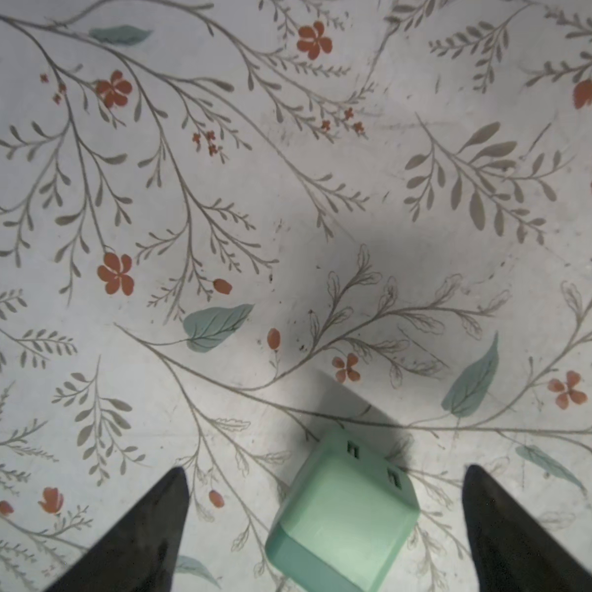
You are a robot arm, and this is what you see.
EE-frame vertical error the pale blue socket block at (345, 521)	down 3 cm
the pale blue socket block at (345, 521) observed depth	12 cm
